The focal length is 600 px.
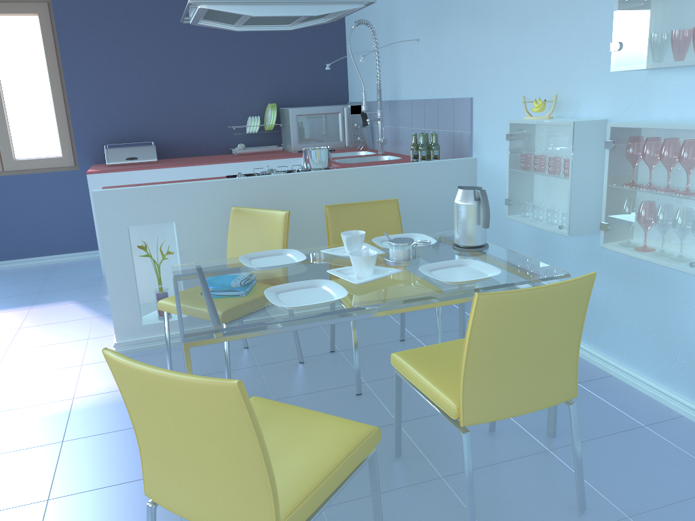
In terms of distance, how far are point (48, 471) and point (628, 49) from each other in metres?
2.37

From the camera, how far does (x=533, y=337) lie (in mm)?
1489

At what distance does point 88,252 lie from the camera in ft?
16.0

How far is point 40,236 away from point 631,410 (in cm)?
435

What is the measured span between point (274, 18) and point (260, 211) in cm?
111

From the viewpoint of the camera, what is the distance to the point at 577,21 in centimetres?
241

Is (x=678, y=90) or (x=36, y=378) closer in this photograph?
(x=678, y=90)

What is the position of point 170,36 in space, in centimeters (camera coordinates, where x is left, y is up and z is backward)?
(138, 174, -469)

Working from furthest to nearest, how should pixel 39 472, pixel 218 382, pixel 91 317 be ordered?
pixel 91 317 > pixel 39 472 > pixel 218 382

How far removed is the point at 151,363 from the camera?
2.82m

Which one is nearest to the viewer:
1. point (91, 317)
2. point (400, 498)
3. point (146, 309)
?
point (400, 498)

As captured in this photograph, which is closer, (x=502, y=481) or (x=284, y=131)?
(x=502, y=481)

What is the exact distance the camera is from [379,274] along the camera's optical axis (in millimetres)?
1945

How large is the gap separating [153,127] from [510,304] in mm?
4072

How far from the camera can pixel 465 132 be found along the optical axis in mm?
3348

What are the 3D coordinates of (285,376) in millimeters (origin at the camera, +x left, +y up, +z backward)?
(269, -504, -2604)

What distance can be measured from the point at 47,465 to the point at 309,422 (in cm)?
112

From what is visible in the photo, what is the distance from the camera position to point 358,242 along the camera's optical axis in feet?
7.11

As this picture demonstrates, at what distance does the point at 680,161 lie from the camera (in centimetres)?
184

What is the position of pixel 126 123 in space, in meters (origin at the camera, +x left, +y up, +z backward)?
(1.74, 1.08, -4.73)

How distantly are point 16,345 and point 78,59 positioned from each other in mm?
2432

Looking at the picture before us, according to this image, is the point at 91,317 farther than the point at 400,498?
Yes

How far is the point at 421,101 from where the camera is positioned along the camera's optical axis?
151 inches
